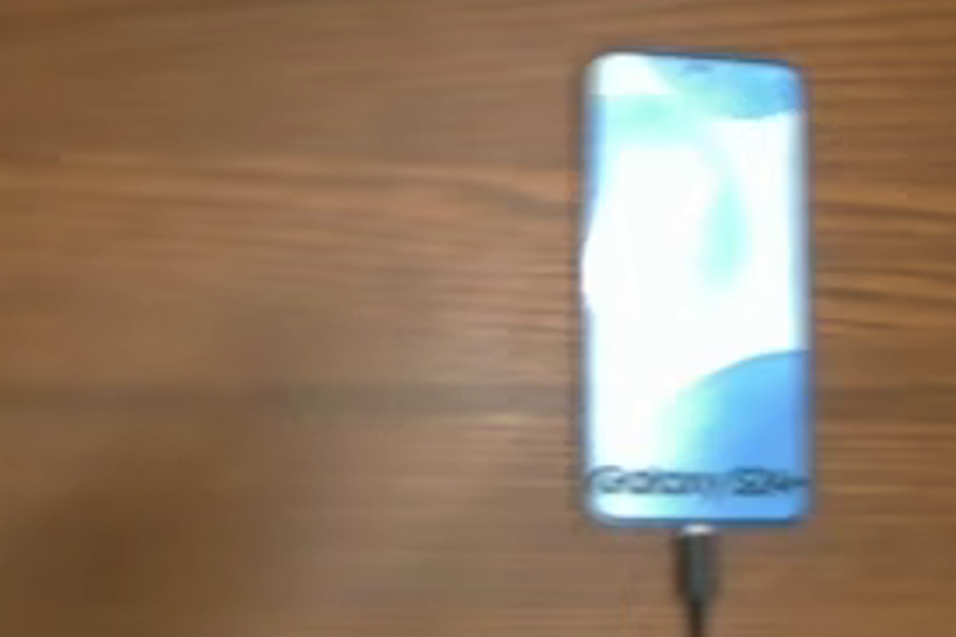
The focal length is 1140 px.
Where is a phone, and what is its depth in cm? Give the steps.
Pixel: (698, 194)
Opposite edges: (695, 57), (695, 523)
Apparent span = 523 - 57 = 466 px
True span ~ 15.6 cm
Distance from the camera = focal length * true span / apparent span = 1140 * 15.6 / 466 = 38.2 cm
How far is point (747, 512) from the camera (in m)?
0.367
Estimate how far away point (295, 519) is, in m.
0.353
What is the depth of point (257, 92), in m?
0.373
